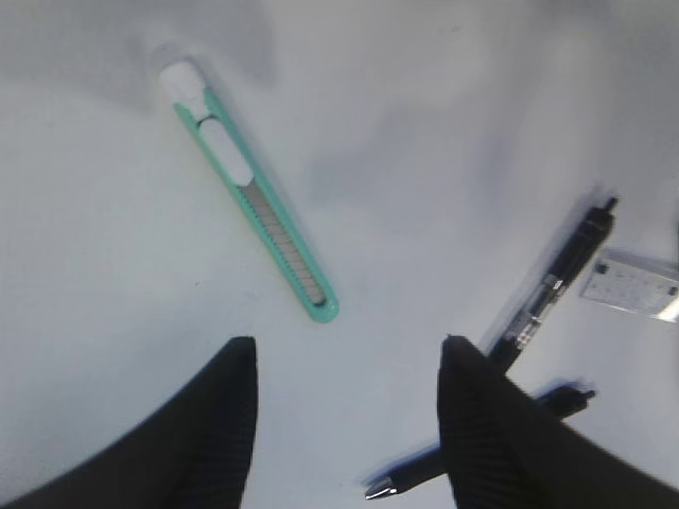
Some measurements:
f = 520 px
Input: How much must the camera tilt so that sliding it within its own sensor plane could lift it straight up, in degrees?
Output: 63 deg
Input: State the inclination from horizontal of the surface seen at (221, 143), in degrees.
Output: 5 deg
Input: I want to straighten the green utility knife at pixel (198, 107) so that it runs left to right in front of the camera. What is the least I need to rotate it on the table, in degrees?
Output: 62 deg
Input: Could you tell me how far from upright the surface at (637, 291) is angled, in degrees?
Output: 89 deg
